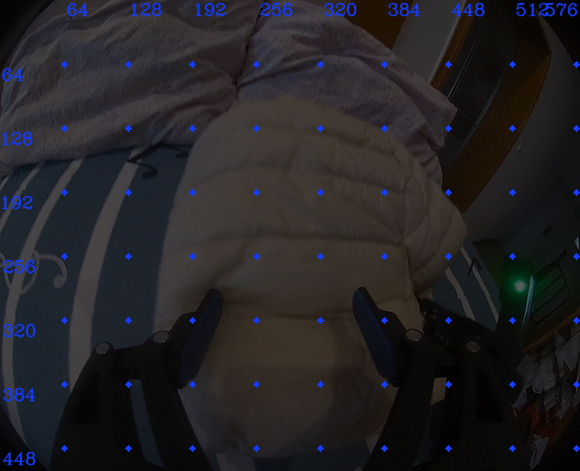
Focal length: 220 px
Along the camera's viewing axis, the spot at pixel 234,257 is 0.118 m out.
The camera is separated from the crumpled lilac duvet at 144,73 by 0.224 m.
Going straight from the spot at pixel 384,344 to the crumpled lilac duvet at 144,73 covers 0.431 m.
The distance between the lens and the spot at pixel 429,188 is 0.201 m.
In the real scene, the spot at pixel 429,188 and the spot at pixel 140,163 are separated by 0.400 m, point to point.
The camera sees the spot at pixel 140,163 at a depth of 0.281 m.
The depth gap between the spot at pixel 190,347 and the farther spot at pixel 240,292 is 0.047 m.
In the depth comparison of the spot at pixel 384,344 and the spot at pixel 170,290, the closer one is the spot at pixel 384,344.
